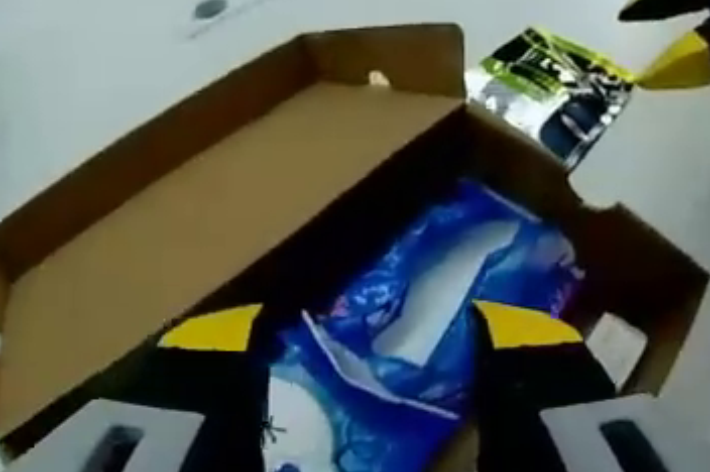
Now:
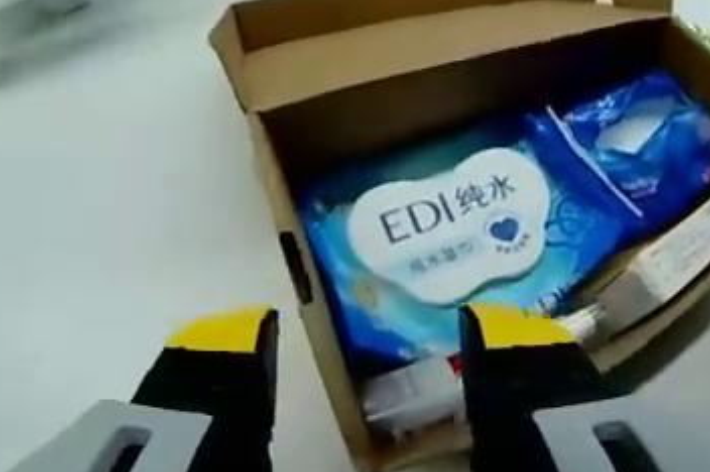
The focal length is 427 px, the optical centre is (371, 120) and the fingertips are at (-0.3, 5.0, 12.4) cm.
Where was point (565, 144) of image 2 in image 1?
[330, 367]
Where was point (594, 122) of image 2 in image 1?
[363, 323]
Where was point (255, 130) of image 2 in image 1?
[3, 459]
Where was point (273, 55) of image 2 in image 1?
[34, 287]
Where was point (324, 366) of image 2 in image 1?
out of view
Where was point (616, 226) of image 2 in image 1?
[423, 444]
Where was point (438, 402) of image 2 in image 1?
out of view
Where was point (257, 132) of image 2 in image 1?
[5, 460]
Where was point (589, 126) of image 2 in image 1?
[358, 332]
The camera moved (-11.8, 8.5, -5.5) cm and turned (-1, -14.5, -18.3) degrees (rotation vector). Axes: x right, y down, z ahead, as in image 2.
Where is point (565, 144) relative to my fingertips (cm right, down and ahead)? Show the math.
Match in image 1: (330, 367)
Lens distortion: too large to triangulate
Depth by eye ≈ 22.5 cm
Right of the camera ≈ 11.1 cm
Down from the camera ≈ 1.3 cm
Offset = (right, down, depth) - fingertips = (11.1, 1.3, 22.5) - (-0.3, 5.0, 12.4) = (11.4, -3.7, 10.1) cm
Between the fingers? no
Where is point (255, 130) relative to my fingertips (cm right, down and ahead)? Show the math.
Match in image 1: (3, 459)
Lens distortion: too large to triangulate
Depth by eye ≈ 17.9 cm
Right of the camera = (x - centre x) · depth / focal length = (255 - 371) · 17.9 / 427 = -4.9 cm
Down from the camera = (y - centre y) · depth / focal length = (130 - 120) · 17.9 / 427 = 0.4 cm
Offset = (right, down, depth) - fingertips = (-4.9, 0.4, 17.9) - (-0.3, 5.0, 12.4) = (-4.6, -4.6, 5.5) cm
Between the fingers? no
